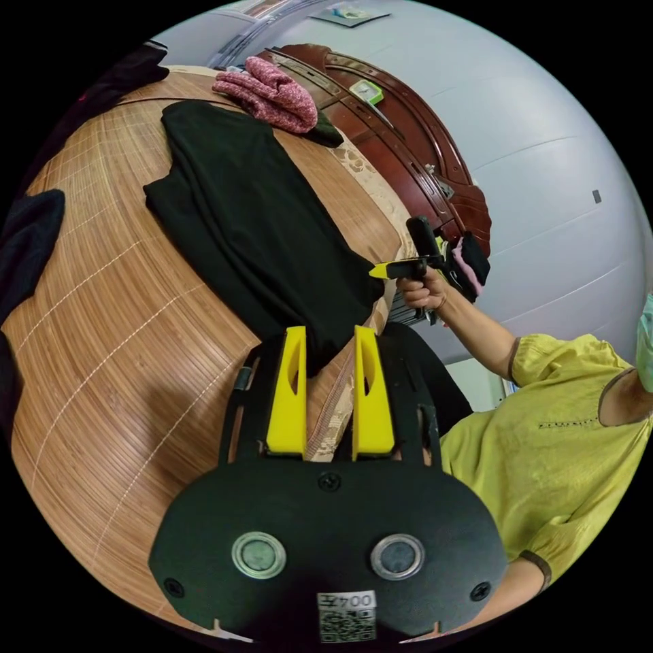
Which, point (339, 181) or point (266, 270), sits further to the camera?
point (339, 181)

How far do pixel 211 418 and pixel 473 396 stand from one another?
139.7 cm

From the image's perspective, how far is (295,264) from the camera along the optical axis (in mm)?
287

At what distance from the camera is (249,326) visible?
0.210 m

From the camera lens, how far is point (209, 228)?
195 millimetres

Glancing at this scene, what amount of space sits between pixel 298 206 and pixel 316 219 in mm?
51

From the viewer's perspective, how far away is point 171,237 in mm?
165

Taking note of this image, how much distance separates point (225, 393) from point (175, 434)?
64 millimetres

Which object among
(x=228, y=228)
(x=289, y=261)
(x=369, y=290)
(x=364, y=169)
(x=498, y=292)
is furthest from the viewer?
(x=498, y=292)

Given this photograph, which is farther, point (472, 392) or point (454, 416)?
point (472, 392)

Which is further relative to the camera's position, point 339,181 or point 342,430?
point 339,181

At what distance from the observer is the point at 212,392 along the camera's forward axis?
0.524 ft

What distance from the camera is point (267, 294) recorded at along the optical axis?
0.232 metres

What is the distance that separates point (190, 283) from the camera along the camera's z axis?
0.173 metres

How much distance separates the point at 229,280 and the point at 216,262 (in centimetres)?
2.8

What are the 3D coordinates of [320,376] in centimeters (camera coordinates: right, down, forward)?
(-1.0, 5.9, 26.1)

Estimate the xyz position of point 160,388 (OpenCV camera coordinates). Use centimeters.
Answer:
(-14.9, 4.9, 12.7)

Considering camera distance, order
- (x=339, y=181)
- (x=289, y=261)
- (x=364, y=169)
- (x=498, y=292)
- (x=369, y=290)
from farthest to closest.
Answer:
(x=498, y=292) → (x=364, y=169) → (x=339, y=181) → (x=369, y=290) → (x=289, y=261)

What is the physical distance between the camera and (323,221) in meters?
0.400

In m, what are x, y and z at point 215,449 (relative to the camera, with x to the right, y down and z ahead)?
(-0.106, 0.110, 0.142)

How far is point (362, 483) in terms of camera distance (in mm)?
45

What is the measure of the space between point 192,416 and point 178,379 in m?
0.037

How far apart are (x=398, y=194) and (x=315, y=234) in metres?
1.122
